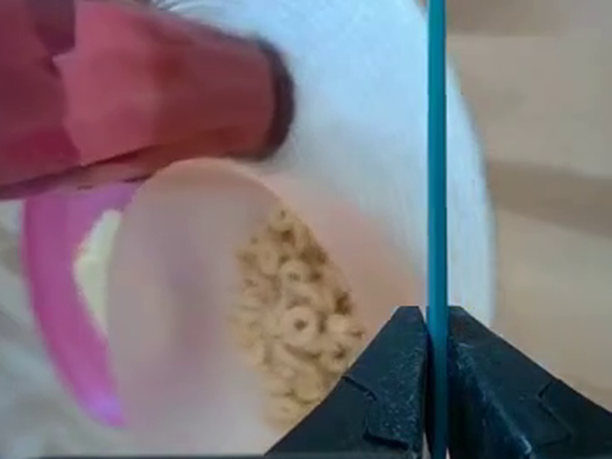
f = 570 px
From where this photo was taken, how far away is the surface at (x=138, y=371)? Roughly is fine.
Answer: It's roughly 0.29 metres from the lens.
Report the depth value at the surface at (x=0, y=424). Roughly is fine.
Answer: Somewhere near 0.64 metres.
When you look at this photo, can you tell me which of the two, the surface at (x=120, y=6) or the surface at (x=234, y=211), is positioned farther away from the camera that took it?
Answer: It's the surface at (x=234, y=211).
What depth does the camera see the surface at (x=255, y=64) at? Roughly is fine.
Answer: Its depth is about 0.26 metres.
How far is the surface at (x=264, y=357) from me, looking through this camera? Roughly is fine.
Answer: That's 0.25 metres.
